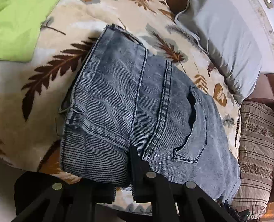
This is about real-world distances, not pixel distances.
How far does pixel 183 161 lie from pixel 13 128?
0.240m

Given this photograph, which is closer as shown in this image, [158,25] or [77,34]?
[77,34]

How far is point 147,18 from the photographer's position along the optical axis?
0.278 metres

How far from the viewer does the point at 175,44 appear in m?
0.323

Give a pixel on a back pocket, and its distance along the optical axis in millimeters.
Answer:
[194,131], 199 millimeters

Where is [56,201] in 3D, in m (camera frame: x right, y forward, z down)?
(-0.042, 0.045, 0.049)

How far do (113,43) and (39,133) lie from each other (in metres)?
0.145

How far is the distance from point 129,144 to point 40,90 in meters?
0.114

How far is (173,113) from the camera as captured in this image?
0.547ft

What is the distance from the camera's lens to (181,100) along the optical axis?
185 millimetres

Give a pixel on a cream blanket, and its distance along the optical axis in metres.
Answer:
[15,85], 0.094 metres

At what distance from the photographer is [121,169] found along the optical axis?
0.090 metres

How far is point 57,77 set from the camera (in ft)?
0.413

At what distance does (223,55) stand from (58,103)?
0.614 m

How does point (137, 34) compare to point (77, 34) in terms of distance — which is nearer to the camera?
point (77, 34)

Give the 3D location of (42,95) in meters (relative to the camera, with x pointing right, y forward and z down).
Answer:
(-0.103, 0.114, -0.019)

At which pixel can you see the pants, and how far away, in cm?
(129, 106), 13.3 cm

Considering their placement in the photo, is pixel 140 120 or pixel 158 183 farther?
pixel 140 120

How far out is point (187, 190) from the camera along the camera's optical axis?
0.064 metres

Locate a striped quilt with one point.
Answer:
(256,151)

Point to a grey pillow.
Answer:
[223,39]

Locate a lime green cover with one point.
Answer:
(5, 19)

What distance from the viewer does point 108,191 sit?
2.66 inches
